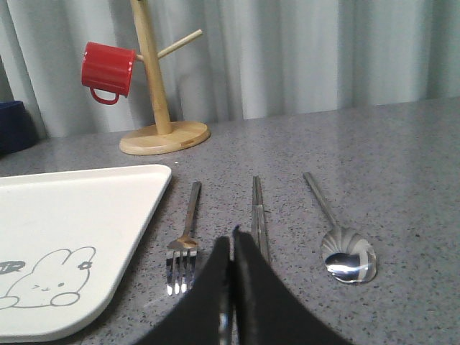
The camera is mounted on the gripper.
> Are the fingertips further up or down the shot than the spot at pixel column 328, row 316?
Up
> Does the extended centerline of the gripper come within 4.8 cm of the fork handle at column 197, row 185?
No
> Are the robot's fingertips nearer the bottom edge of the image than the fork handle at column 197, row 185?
Yes
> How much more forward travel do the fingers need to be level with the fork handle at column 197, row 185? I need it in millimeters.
278 mm
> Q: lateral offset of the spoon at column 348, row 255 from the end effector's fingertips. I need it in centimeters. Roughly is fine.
8 cm right
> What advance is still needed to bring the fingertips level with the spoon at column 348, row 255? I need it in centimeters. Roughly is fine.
12 cm
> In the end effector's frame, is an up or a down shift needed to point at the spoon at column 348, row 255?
Down
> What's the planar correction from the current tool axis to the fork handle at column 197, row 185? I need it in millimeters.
40 mm left, then 96 mm down
